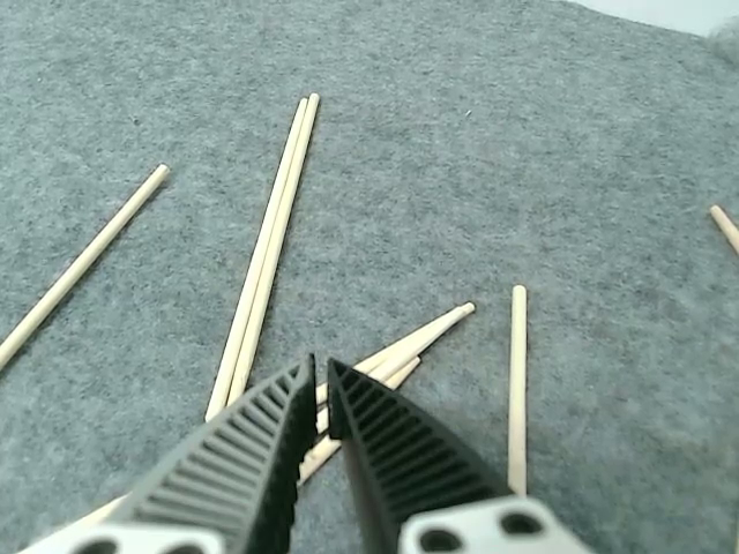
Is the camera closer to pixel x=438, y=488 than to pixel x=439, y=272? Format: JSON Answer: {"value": true}
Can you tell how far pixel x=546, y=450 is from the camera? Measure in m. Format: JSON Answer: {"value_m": 0.193}
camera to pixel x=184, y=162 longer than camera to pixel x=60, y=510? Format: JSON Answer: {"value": true}
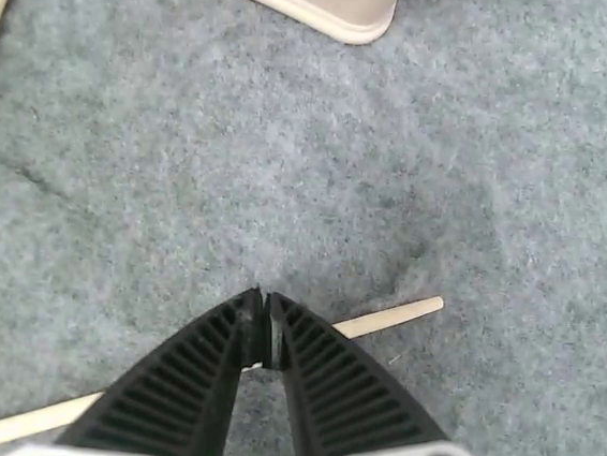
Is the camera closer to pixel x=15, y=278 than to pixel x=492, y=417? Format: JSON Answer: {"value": true}
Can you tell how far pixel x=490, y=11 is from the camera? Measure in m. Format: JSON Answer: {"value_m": 0.203}
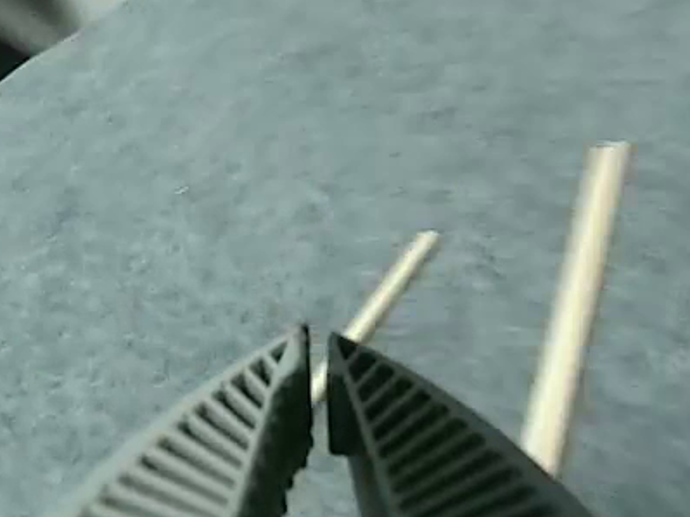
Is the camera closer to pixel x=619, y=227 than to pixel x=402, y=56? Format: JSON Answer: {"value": true}
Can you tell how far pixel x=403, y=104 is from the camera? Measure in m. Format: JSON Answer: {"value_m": 0.378}
